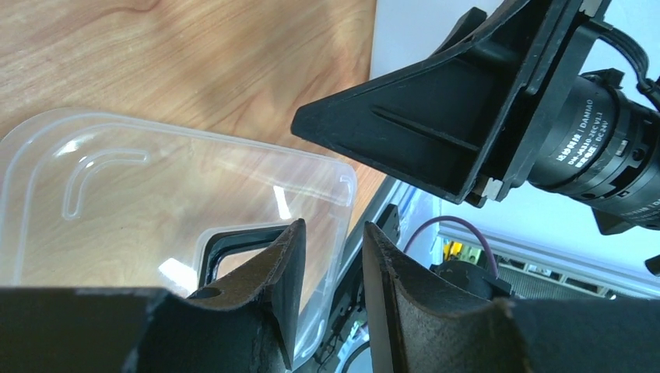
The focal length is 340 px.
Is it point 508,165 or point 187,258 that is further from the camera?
point 187,258

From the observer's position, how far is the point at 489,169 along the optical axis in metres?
0.155

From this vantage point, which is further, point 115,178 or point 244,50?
point 244,50

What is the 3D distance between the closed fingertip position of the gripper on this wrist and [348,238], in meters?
0.203

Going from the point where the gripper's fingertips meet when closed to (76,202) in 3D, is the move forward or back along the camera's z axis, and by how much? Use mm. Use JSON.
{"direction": "back", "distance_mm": 22}

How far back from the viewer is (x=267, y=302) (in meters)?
0.066

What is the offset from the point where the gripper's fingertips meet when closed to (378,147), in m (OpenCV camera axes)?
(0.020, -0.036, 0.001)

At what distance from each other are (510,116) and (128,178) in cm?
16.7

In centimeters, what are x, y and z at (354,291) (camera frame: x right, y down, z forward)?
(2.0, 11.2, 36.8)

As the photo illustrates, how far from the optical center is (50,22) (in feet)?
0.359

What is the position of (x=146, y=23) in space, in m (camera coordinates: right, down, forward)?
(-0.076, -0.067, 0.134)

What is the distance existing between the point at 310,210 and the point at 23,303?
24.0cm

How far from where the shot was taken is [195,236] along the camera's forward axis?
0.591 ft

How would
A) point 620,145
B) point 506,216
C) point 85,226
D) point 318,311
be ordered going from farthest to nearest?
point 506,216
point 318,311
point 620,145
point 85,226

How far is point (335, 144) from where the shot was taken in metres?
0.151

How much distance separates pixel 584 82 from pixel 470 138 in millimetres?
64

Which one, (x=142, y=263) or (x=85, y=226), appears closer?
(x=85, y=226)

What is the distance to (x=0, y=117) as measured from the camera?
4.11 inches

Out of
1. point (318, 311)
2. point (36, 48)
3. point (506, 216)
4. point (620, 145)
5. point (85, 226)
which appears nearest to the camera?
point (36, 48)

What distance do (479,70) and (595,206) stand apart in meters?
0.103

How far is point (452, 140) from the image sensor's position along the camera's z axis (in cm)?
14.4

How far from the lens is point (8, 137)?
0.107 meters

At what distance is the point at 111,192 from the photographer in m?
0.138

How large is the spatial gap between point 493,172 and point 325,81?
0.474 feet

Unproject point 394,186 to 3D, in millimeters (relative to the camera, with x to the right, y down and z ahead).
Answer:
(76, -5, 435)

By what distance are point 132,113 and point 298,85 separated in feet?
0.363

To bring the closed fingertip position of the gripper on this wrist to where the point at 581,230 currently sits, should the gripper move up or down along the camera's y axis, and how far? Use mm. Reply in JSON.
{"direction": "down", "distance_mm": 53}
